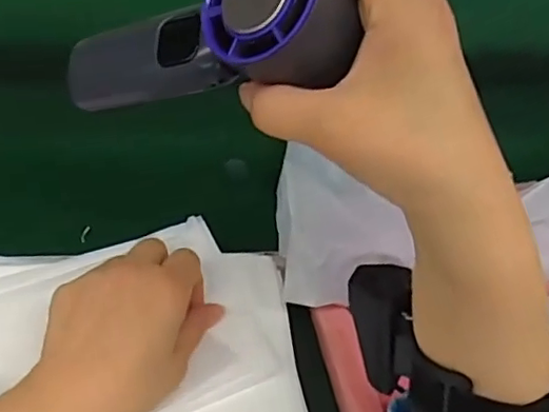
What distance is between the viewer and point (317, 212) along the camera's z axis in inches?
15.45

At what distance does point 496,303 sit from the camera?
25.1cm

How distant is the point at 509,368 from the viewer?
0.890 ft

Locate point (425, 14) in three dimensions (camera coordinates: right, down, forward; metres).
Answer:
(0.054, -0.070, 0.231)

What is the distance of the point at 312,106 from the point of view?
0.776 ft

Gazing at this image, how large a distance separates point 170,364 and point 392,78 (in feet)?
0.629

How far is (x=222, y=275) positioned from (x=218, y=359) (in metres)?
0.060

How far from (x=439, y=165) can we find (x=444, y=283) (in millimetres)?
61

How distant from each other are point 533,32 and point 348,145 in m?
1.218

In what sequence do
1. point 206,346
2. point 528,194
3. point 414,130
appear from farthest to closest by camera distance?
point 528,194, point 206,346, point 414,130

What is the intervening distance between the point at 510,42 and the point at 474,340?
1.228 metres

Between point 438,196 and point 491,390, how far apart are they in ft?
0.330

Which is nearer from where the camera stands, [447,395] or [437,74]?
[437,74]

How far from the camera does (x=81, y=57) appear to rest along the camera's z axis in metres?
0.310

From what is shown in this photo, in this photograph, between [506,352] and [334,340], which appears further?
[334,340]

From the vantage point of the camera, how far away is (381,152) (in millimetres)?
233

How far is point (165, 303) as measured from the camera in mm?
334

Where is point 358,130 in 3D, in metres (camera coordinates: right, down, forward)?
(0.030, -0.028, 0.232)

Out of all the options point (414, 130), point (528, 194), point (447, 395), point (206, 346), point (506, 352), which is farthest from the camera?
point (528, 194)

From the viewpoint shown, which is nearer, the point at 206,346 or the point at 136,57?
the point at 136,57

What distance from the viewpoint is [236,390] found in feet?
1.209

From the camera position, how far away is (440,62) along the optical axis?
0.233m

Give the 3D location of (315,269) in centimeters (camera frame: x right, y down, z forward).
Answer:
(2.5, 4.0, 39.9)
